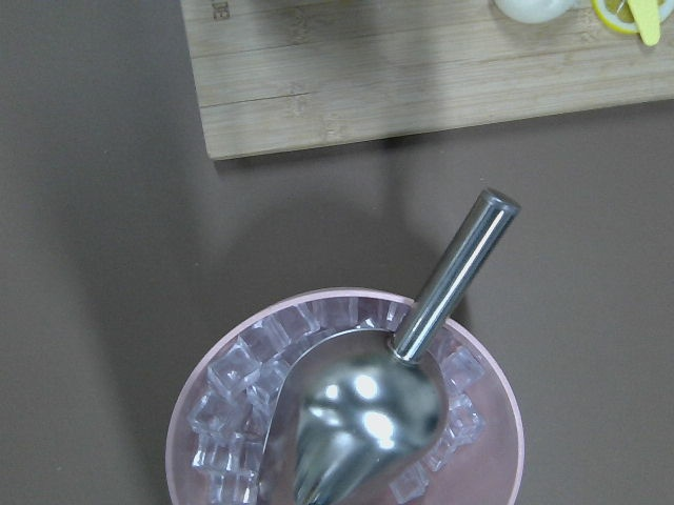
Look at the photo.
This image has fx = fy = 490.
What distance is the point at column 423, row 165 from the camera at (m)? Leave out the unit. 0.339
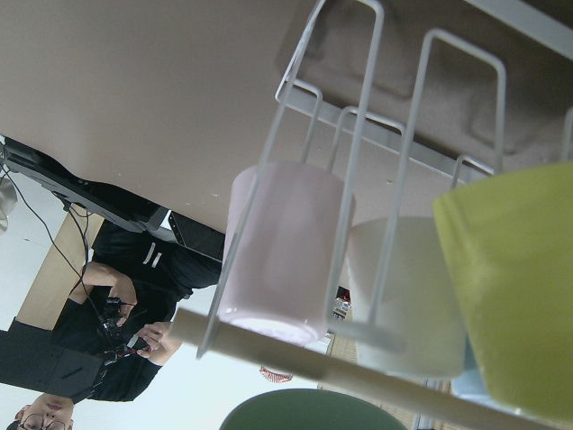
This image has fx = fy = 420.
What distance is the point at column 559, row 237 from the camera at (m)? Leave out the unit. 0.135
